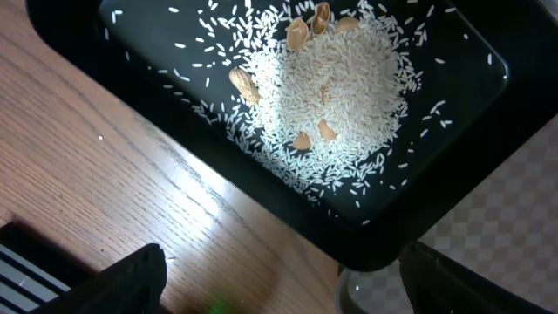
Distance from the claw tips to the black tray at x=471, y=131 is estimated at 184 mm.
